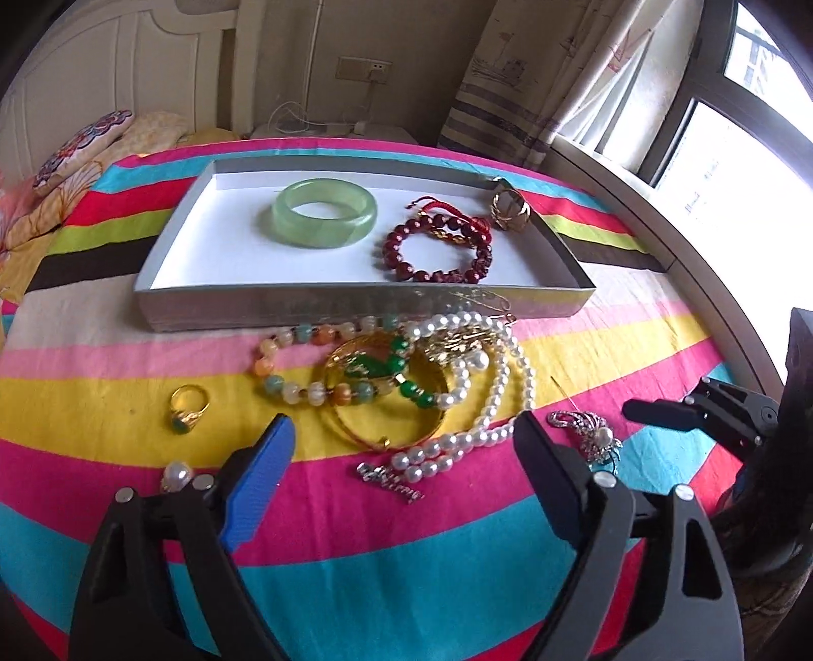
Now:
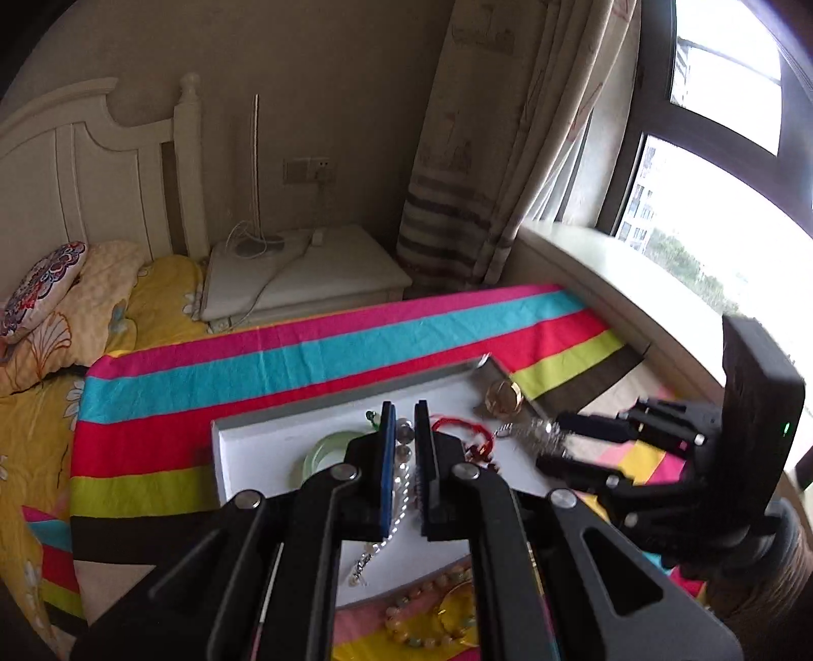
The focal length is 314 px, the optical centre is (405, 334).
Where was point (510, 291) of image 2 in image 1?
[535, 173]
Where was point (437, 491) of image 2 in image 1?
on the gripper
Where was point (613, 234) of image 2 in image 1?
[652, 185]
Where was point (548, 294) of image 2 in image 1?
[574, 191]
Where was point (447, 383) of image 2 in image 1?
[452, 193]
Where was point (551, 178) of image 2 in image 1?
[591, 100]
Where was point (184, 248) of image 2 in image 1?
[228, 124]
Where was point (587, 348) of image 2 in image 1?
[607, 234]
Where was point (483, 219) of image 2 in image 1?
[525, 131]
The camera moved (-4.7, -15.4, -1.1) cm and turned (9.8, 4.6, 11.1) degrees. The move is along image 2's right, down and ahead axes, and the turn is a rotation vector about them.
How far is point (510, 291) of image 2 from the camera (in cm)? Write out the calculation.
Match in image 1: (535, 173)
Lens distortion: too large to triangulate
Estimated depth ≈ 53.1 cm
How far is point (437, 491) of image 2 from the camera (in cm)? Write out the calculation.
Match in image 1: it moves with the camera, so can't triangulate
Estimated depth ≈ 7.2 cm
